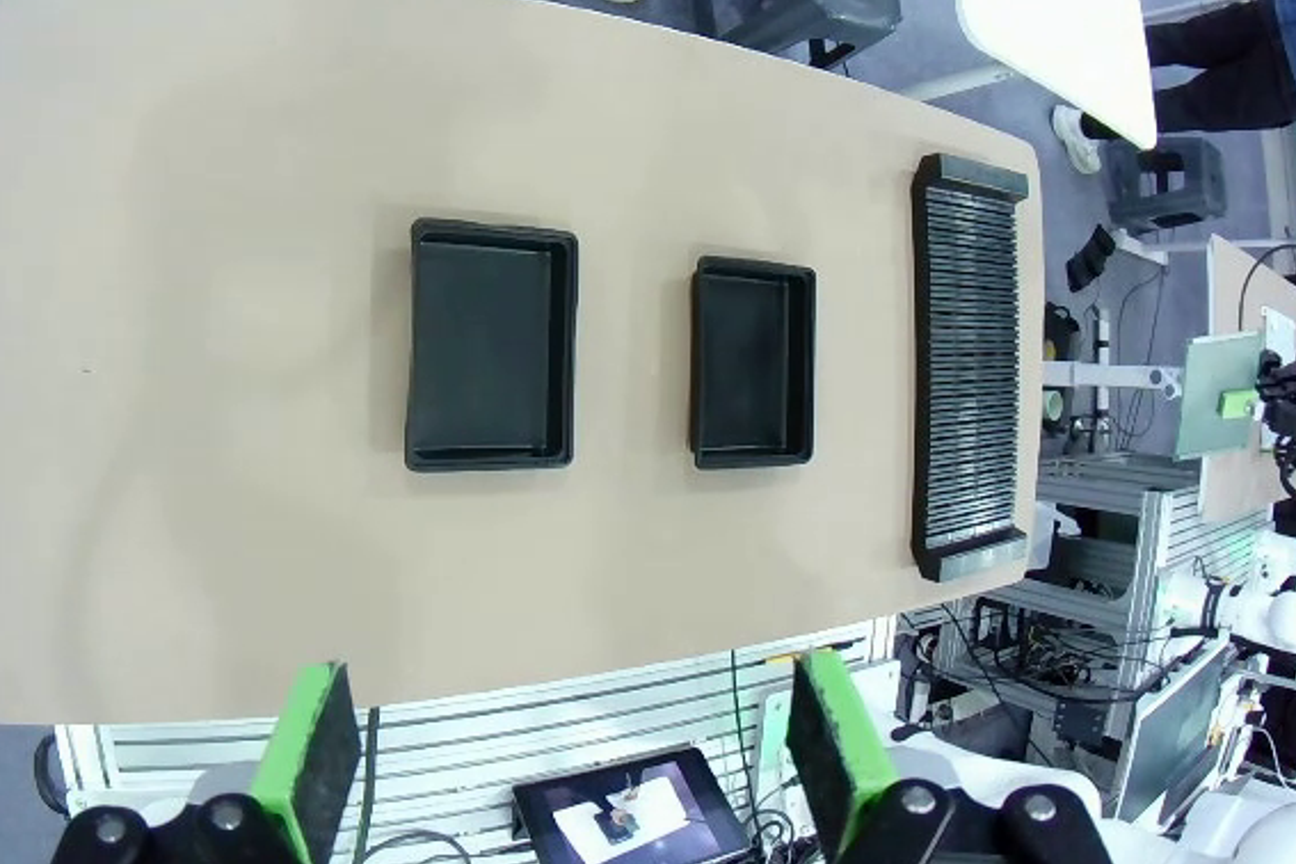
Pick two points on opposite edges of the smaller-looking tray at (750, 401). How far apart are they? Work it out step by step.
Actual span ≈ 18.8 cm
Edge pixels: (751, 466), (755, 262)
Span in the image = √((755 − 751)² + (466 − 262)²) = 204 px
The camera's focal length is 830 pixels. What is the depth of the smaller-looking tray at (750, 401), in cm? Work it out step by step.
Depth = focal length × actual span / span in the image = 830 × 18.8 / 204 = 76.5 cm
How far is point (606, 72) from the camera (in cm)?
68.2
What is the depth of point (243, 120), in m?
0.56
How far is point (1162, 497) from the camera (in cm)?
153.1
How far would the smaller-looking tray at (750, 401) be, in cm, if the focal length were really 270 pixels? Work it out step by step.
Depth = focal length × actual span / span in the image = 270 × 18.8 / 204 = 24.9 cm
